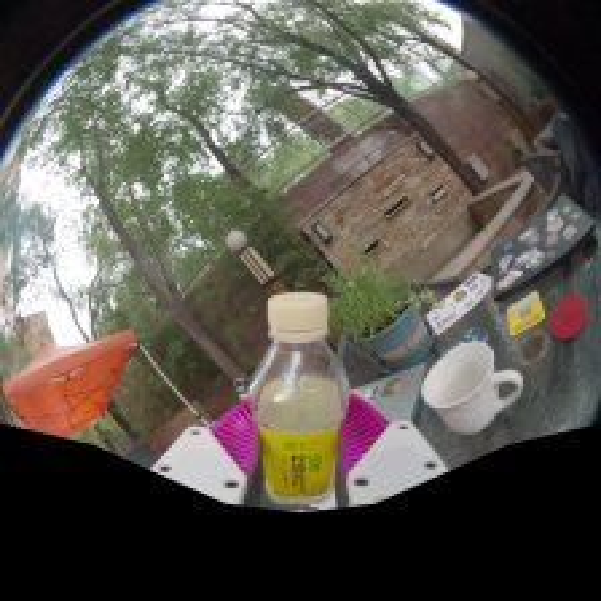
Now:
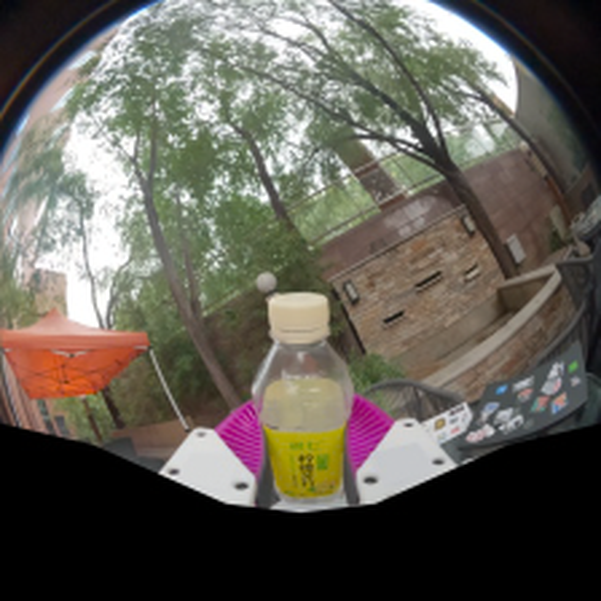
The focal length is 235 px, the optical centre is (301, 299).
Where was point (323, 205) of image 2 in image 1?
[274, 161]
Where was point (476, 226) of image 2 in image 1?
[433, 150]
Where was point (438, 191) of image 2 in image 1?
[389, 124]
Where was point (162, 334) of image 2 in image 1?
[148, 329]
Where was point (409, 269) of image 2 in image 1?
[374, 199]
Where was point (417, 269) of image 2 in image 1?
[382, 198]
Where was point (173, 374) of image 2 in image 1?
[168, 363]
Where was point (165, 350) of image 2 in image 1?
[154, 343]
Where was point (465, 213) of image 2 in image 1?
[420, 139]
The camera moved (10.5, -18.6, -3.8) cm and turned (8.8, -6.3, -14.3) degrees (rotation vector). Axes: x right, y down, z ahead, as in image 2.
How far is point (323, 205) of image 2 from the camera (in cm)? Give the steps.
Same point in image 1: (274, 161)
Lens distortion: too large to triangulate
Depth by eye ≈ 333.9 cm
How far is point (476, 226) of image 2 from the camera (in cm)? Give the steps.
Same point in image 1: (433, 150)
Lens distortion: too large to triangulate
Depth by eye ≈ 288.7 cm
